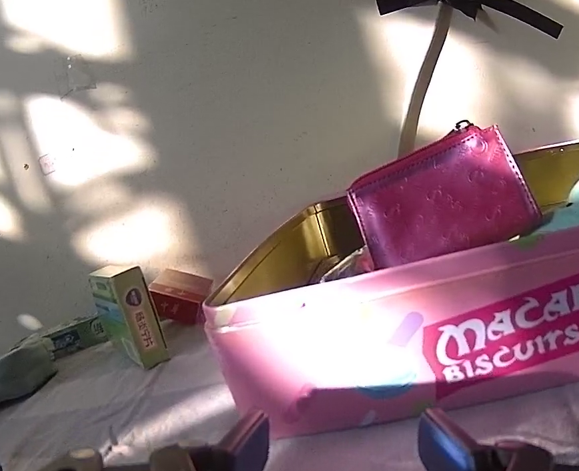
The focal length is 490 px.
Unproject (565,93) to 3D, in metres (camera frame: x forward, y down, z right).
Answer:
(0.471, -0.167, 0.295)

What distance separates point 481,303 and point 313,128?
36.6 cm

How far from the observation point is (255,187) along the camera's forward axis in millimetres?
546

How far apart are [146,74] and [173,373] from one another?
0.343 metres

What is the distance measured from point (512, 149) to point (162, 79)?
39.1 centimetres

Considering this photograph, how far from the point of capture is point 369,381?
208mm

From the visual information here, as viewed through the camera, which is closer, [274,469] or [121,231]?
[274,469]

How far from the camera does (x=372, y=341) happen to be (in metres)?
0.203

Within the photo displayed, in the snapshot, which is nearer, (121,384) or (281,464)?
(281,464)

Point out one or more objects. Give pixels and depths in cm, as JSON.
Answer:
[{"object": "pink macaron biscuit tin", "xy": [505, 329], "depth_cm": 18.9}, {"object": "magenta wallet", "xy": [439, 202], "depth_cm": 27.5}]

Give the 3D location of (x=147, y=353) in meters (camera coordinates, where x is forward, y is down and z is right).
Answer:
(0.384, 0.092, -0.117)

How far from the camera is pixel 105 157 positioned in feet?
1.839

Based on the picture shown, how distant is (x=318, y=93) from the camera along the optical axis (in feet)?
1.682

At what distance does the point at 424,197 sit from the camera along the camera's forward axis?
28.0cm

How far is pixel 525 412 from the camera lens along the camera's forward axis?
0.600 feet

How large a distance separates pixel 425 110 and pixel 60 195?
44.3 cm

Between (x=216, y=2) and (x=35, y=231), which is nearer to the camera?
(x=216, y=2)

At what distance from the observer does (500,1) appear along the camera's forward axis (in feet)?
1.500
